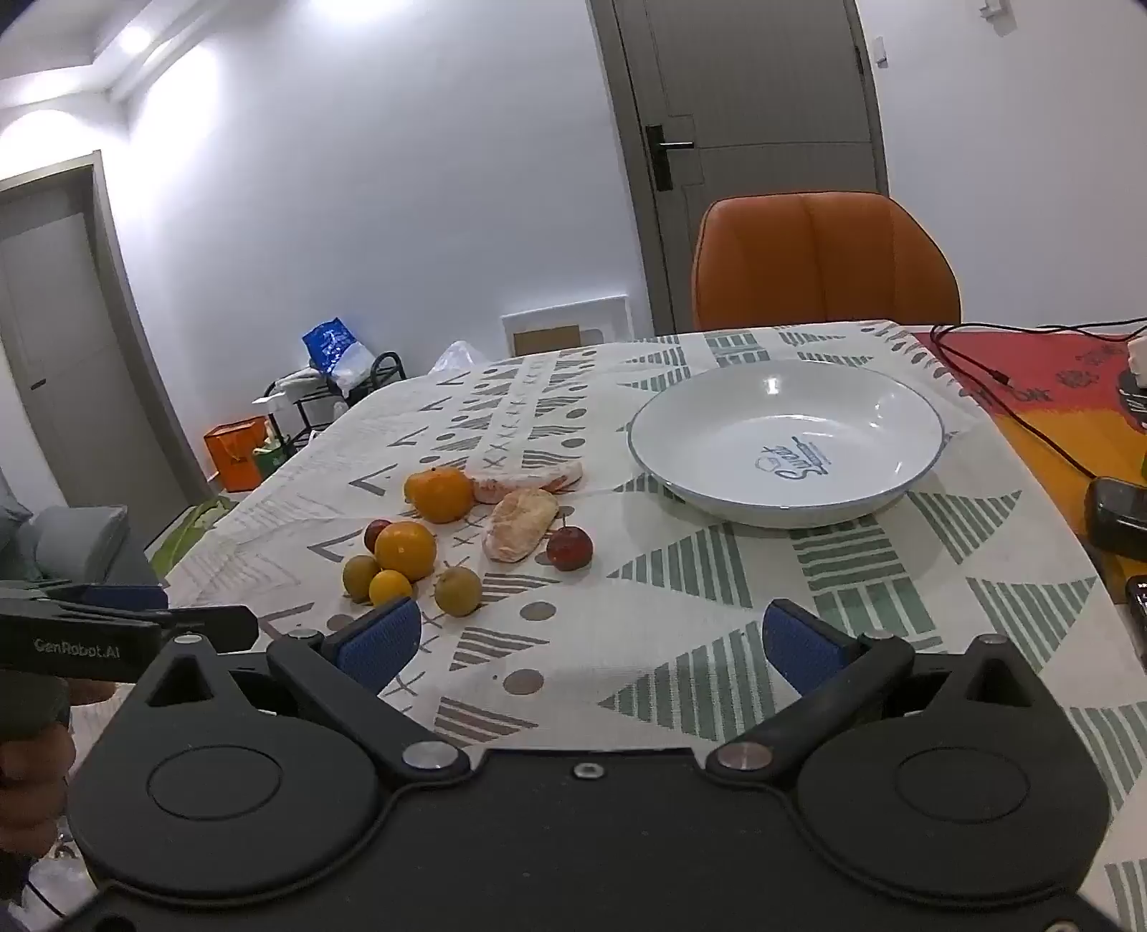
To reach the small red fruit at (571, 548), the white plate at (786, 441) would have to move horizontally in the image, toward the left.
Considering only the image's vertical axis, the way the white plate at (786, 441) lies from the small yellow fruit at (459, 587) is up.
To place the white plate at (786, 441) at the small yellow fruit at (459, 587), the robot would have to move it horizontally to the left in the image.
